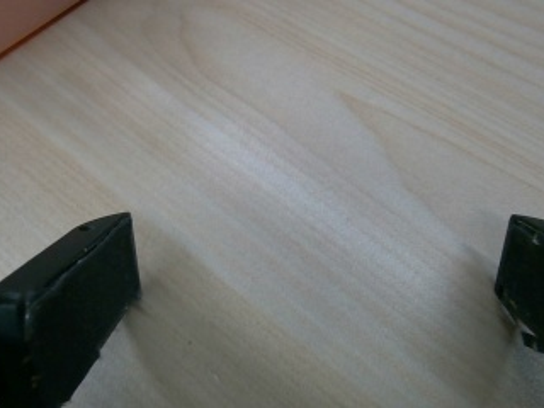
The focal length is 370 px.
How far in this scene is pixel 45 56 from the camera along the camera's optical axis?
0.131 meters

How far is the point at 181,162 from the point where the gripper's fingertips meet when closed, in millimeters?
44

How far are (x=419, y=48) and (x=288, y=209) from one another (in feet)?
0.249

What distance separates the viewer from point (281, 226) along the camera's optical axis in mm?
103

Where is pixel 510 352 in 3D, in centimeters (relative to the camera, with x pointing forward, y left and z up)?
(8.9, -5.9, -3.7)

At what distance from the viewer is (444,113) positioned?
0.381 ft

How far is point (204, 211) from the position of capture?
0.348 ft

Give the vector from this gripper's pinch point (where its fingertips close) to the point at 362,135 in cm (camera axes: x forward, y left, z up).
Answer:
(0.2, -1.6, 2.8)

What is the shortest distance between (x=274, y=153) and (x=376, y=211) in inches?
1.37

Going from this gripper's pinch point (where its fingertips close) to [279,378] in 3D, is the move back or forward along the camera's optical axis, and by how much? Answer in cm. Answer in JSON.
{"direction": "back", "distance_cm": 2.3}

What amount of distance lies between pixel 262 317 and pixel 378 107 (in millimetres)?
74

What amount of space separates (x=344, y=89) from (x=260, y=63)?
3.0 centimetres

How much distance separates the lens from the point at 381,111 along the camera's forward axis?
11.7 cm

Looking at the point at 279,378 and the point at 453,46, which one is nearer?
the point at 279,378

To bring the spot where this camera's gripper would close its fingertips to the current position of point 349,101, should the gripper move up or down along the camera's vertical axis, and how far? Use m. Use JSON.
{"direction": "up", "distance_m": 0.040}

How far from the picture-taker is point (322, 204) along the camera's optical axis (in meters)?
0.105

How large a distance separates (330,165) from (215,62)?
0.055 metres

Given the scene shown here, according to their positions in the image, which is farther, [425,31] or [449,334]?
[425,31]

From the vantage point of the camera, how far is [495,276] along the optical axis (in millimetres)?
96

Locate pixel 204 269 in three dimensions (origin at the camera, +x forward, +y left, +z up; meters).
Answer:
(0.100, 0.018, -0.018)

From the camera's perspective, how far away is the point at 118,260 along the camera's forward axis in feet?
0.254

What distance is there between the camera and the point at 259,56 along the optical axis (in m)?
0.127

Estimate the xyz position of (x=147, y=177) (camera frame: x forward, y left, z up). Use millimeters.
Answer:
(111, 37, 8)

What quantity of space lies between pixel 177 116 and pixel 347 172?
0.057 meters

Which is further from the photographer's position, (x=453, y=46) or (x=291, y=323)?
(x=453, y=46)
